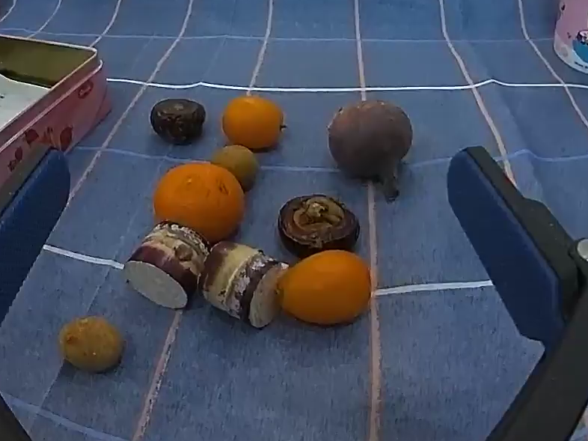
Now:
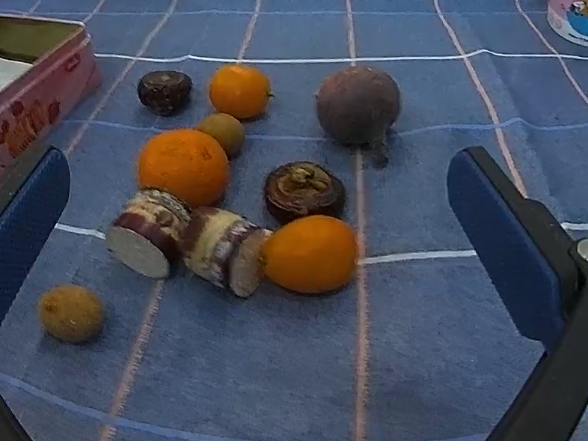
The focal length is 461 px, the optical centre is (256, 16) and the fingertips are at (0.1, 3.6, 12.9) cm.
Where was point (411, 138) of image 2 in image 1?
[420, 171]
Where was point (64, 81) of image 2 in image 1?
[77, 108]
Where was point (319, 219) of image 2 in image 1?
[334, 253]
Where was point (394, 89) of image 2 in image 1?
[406, 124]
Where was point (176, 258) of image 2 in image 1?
[194, 290]
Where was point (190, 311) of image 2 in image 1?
[208, 341]
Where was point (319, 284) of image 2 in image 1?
[334, 315]
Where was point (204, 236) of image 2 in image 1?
[223, 270]
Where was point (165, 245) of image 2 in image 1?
[184, 279]
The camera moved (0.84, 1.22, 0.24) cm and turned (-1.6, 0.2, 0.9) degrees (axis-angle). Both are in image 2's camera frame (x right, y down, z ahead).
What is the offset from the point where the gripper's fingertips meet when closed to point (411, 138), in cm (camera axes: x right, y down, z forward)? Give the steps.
In image 1: (420, 171)
Lens distortion: too large to triangulate
Estimated depth ≈ 25.5 cm
Right of the camera ≈ 9.1 cm
Down from the camera ≈ 7.2 cm
From the fingertips = (right, down, depth) - fingertips = (9.1, 7.2, 25.5) - (0.1, 3.6, 12.9) = (9.0, 3.6, 12.6) cm
Between the fingers? no
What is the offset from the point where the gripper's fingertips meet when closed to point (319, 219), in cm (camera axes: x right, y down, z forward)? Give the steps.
In image 1: (334, 253)
Lens distortion: too large to triangulate
Estimated depth ≈ 17.8 cm
Right of the camera ≈ 2.6 cm
Down from the camera ≈ 8.5 cm
From the fingertips = (right, down, depth) - fingertips = (2.6, 8.5, 17.8) - (0.1, 3.6, 12.9) = (2.5, 4.9, 4.9) cm
Between the fingers? no
